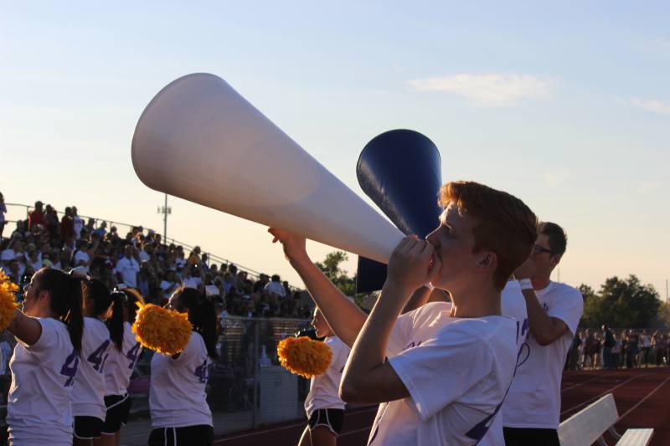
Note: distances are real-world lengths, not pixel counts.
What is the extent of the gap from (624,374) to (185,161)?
125 ft

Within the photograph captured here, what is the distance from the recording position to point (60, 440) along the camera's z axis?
17.6 ft

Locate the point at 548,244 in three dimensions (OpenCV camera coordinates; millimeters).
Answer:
(1138, 116, 5199)

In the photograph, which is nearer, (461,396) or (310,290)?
(461,396)

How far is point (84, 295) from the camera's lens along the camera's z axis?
7.30 m

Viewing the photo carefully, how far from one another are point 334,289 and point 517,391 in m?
2.27

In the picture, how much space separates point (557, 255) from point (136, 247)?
15.6 meters

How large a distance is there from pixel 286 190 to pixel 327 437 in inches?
252

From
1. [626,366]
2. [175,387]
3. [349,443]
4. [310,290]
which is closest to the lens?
[310,290]

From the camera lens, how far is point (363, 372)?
7.99 feet

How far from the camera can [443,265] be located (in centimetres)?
259

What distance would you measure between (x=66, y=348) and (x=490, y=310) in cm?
338

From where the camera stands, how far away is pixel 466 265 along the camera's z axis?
2.57 meters

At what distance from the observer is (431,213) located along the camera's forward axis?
131 inches

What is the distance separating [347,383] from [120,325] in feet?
18.3

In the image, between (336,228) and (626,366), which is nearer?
(336,228)

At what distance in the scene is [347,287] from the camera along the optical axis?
212 ft

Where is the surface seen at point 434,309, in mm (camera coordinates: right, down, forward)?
(298, 259, 2928)

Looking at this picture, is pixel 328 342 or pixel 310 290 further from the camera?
pixel 328 342

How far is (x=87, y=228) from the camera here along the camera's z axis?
2078 centimetres

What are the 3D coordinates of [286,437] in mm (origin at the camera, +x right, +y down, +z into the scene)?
(-742, 3304, 15000)

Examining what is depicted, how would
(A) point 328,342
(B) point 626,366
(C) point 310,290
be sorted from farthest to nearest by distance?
(B) point 626,366, (A) point 328,342, (C) point 310,290

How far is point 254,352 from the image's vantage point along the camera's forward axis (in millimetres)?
15531
